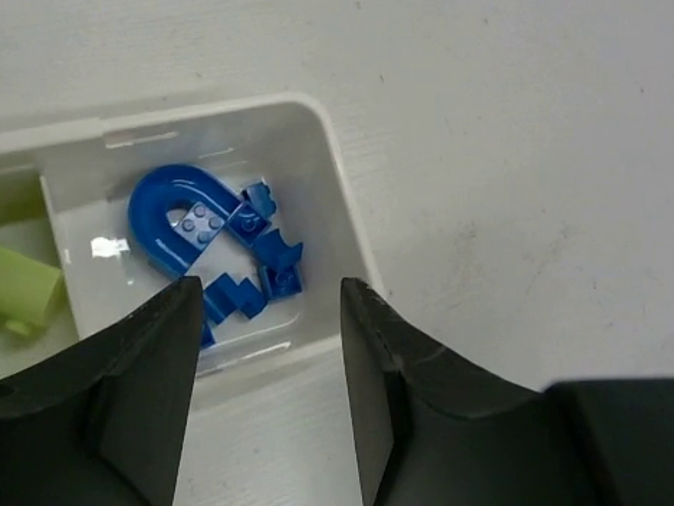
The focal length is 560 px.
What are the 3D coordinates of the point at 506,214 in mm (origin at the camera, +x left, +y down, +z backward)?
(-95, -22, -321)

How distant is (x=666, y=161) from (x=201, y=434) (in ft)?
1.101

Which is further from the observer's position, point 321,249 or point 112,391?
point 321,249

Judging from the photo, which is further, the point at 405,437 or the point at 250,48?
the point at 250,48

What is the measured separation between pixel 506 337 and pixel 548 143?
0.398 ft

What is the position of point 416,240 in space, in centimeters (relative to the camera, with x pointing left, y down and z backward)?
(-4.1, -0.7, -29.6)

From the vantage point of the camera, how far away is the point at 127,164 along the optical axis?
21.7 cm

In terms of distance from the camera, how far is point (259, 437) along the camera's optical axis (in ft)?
0.820

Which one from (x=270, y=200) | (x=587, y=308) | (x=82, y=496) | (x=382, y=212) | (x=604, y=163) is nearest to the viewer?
(x=82, y=496)

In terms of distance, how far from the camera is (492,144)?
0.325m

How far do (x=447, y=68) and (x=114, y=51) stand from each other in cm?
18.2

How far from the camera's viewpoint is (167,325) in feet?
0.351

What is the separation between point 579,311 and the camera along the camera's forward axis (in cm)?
33.0

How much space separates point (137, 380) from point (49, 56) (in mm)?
212

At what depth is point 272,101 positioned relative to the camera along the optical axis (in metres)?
0.211

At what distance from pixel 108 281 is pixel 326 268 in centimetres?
9.2

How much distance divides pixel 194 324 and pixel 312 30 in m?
0.210

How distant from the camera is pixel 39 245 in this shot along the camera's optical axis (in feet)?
0.729

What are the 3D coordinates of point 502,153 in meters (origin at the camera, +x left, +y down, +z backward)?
(-0.095, -0.058, -0.327)

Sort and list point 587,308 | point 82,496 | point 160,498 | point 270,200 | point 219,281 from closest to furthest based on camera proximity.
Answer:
point 82,496, point 160,498, point 219,281, point 270,200, point 587,308

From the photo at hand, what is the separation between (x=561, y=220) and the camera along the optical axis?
0.335m

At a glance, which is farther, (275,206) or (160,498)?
(275,206)

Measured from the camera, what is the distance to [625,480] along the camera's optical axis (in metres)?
0.032
